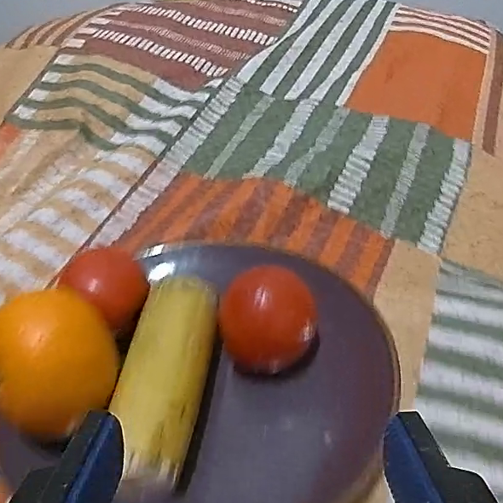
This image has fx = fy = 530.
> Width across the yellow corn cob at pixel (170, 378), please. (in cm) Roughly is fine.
I'd put it at 4 cm.
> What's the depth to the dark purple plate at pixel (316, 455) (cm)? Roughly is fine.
That's 21 cm.
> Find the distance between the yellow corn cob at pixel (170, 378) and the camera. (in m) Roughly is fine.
0.22 m or so.
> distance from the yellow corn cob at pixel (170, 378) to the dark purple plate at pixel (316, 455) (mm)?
Somewhere around 69 mm.
